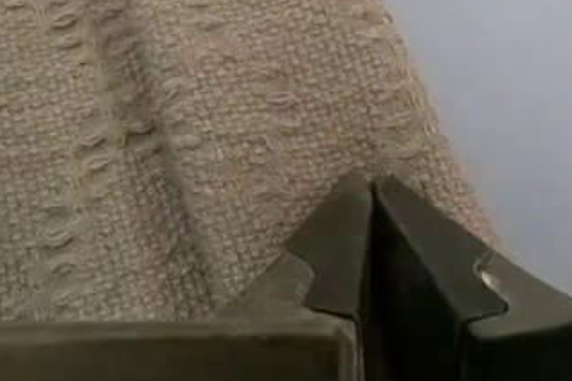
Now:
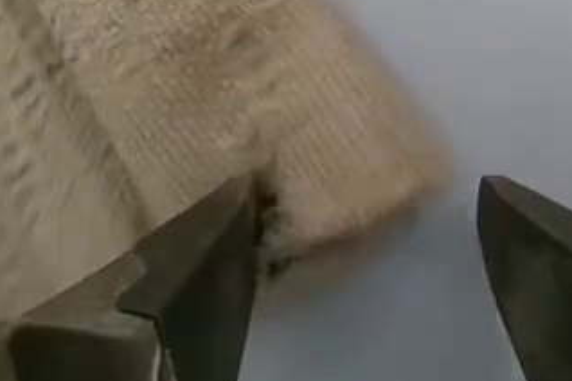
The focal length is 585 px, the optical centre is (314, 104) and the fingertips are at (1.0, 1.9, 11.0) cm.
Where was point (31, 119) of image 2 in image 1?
[92, 186]
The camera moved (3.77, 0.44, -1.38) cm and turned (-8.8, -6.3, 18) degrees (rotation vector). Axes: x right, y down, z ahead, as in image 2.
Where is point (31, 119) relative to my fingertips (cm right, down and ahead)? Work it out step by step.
Match in image 1: (92, 186)
Lens distortion: small
Without the rotation = (92, 186) rotated by (8.8, 6.3, -18) degrees = (186, 147)
Disparity in x = 186 − 31 = 155 px
Pixels from centre = 186 − 314 = -128 px
Depth = (focal length × move right − pixels from centre × move ahead) / disparity = (585 × 3.77 − (-128) × (-1.38)) / 155 = (2205.45 − 176.64) / 155 = 2028.81 / 155 = 13.1 cm
Right of the camera = (x − centre x) × depth / focal length = (31 − 314) × 13.1 / 585 = -6.3 cm
Down from the camera = (y − centre y) × depth / focal length = (119 − 104) × 13.1 / 585 = 0.3 cm
From the fingertips = (right, down, depth) − fingertips = (-6.3, 0.3, 13.1) − (1.0, 1.9, 11.0) = (-7.3, -1.6, 2.1) cm
Between the fingers? no
